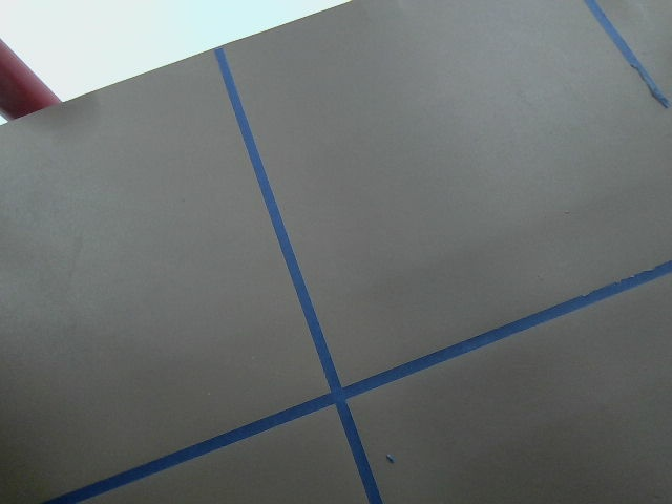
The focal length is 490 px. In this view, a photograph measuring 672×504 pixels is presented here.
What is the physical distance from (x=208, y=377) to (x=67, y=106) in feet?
1.14

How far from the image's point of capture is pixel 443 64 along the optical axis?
0.52 metres

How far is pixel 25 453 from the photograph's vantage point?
42.6 centimetres

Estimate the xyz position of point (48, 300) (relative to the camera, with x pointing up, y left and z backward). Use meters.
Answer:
(-0.044, 0.277, -0.470)

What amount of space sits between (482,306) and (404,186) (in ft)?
0.45

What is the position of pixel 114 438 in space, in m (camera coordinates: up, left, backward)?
(-0.160, 0.192, -0.424)

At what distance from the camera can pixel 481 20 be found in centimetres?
53.5

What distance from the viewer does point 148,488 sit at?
408 millimetres

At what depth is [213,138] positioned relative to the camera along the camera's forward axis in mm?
514

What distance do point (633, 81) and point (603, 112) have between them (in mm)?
51

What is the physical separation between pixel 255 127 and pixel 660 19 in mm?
448

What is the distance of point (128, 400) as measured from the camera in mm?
433

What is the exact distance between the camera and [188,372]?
0.44 meters

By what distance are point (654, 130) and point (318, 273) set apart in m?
0.36

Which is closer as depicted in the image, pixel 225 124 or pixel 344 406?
pixel 344 406

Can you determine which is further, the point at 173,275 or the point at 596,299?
the point at 173,275

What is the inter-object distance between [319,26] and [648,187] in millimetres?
379

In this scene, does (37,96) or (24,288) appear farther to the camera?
(37,96)

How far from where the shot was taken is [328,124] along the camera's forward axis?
509mm

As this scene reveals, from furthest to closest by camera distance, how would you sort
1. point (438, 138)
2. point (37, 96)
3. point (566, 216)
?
point (37, 96) > point (438, 138) > point (566, 216)

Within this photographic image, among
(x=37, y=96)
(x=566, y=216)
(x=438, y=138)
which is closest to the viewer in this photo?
(x=566, y=216)

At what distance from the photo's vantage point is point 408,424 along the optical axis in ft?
1.34

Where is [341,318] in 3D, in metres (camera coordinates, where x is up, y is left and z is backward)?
(-0.058, -0.005, -0.442)
